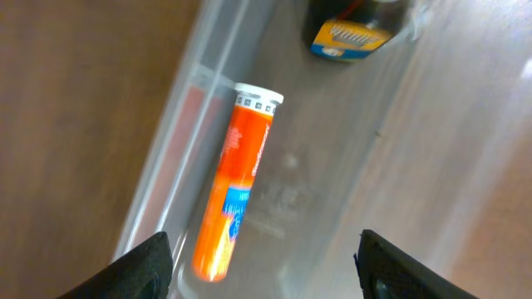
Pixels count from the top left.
(1) How far ahead of the fingertips, along the approach axis, is the orange tube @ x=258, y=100? Tell me briefly.
Solution: Roughly 4.1 inches ahead of the tips.
(2) lateral offset of the orange tube from the gripper fingers? Tell me briefly.
Solution: Close to 0.2 inches to the left.
(3) In the image seen by the wrist camera, must the arm shift upward or downward to aim at the orange tube? Answer in a sentence.
Solution: Move up in the image.
